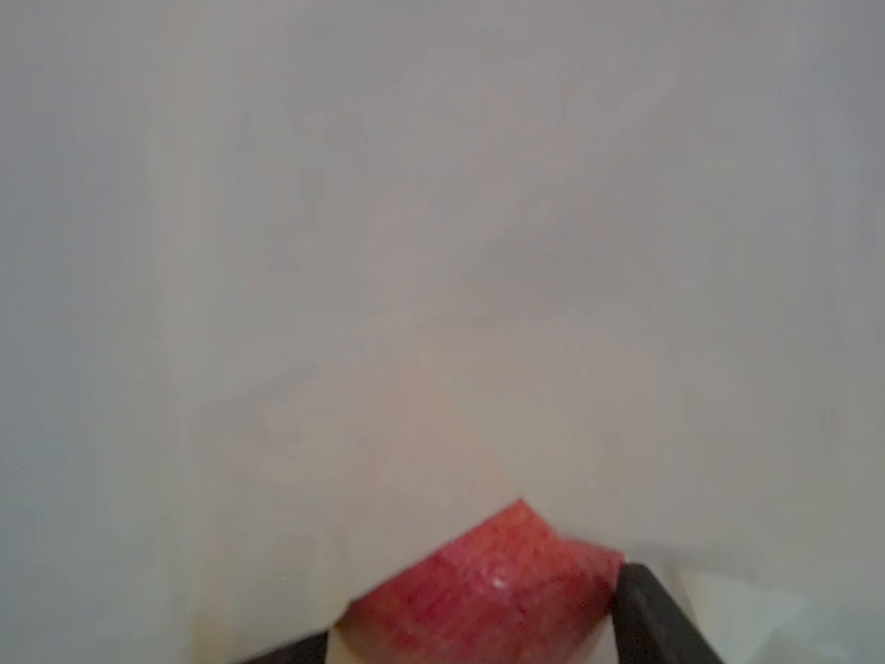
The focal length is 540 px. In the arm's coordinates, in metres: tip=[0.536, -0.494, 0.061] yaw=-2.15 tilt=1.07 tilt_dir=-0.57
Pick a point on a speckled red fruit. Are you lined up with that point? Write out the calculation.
Speckled red fruit: pixel (482, 613)
Going straight down, the gripper lands at: (470, 594)
Gap right in the image ≈ 0.002 m
Gap up in the image ≈ -0.003 m
Image right, in the arm's axes = (cos(yaw), sin(yaw)) = (cos(-2.15), sin(-2.15)) = (-0.547, -0.837)
Image up, in the arm's axes = (-sin(yaw), cos(yaw)) = (0.837, -0.547)
Move = gap right · image right + gap up · image up = 0.002 · (-0.547, -0.837) + (-0.003) · (0.837, -0.547) = (-0.004, 0.000) m
Goal = tip + move = (0.536, -0.494) + (-0.004, 0.000) = (0.532, -0.494) m
Length of the move = √((-0.004)² + 0.000²) = 0.004 m
Lined up (within 0.02 m)? 0.004 < 0.02, so yes
